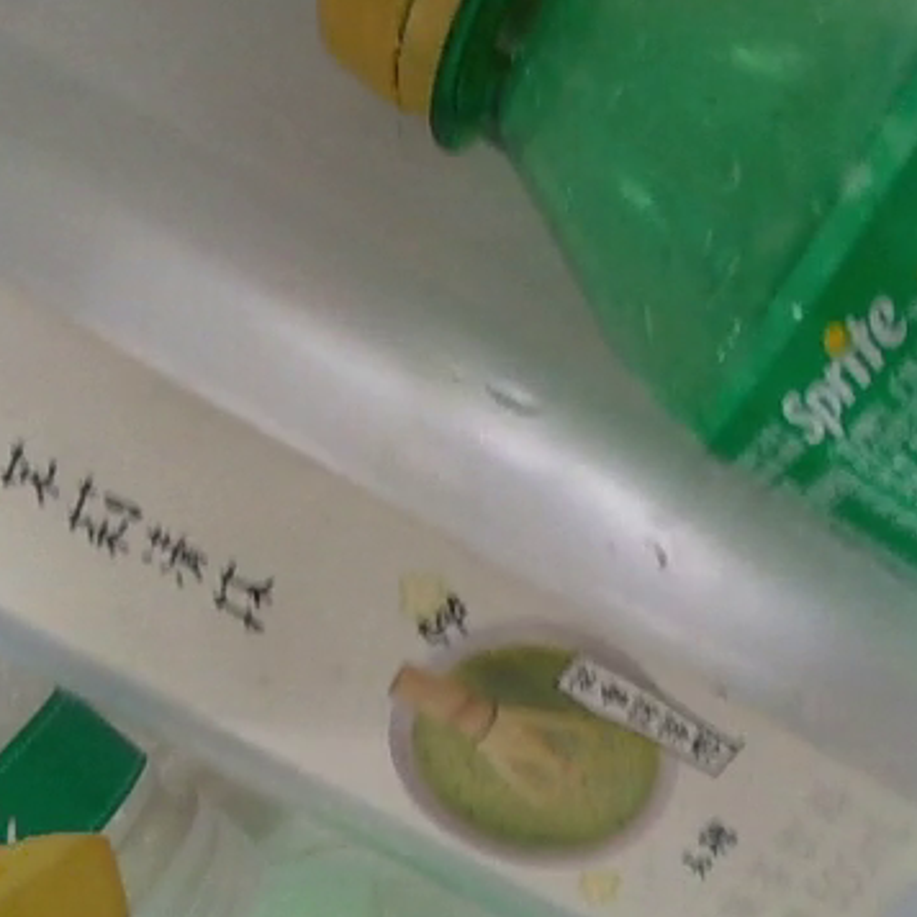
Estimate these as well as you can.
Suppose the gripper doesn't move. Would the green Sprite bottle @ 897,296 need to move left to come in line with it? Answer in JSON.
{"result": true}
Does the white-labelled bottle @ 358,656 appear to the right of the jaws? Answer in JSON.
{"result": false}
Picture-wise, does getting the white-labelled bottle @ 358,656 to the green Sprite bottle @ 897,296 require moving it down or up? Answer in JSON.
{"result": "up"}
